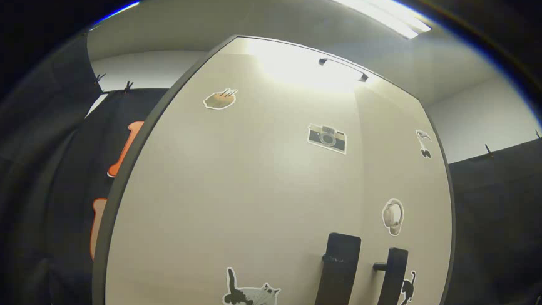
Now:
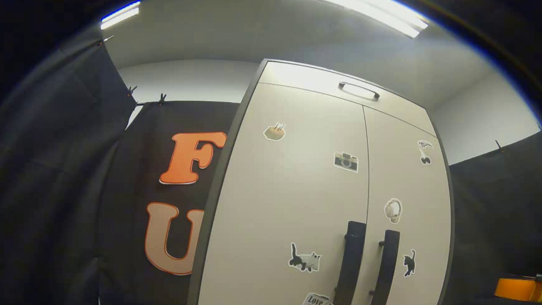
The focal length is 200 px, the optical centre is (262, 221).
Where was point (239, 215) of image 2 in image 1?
[148, 219]
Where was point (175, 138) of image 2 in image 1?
[131, 126]
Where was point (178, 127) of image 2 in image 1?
[138, 115]
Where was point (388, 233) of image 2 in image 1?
[391, 252]
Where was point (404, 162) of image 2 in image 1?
[403, 154]
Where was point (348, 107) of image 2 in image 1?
[329, 84]
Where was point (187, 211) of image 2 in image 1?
hidden
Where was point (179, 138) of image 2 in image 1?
[135, 126]
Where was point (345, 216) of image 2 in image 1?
[320, 224]
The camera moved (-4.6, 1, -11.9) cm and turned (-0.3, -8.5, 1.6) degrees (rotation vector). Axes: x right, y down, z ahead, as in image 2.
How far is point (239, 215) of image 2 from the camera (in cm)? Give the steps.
Same point in image 1: (148, 219)
Lens distortion: too large to triangulate
Estimated depth ≈ 30.0 cm
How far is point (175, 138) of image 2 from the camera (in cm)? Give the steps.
Same point in image 1: (131, 126)
Lens distortion: too large to triangulate
Estimated depth ≈ 81.7 cm
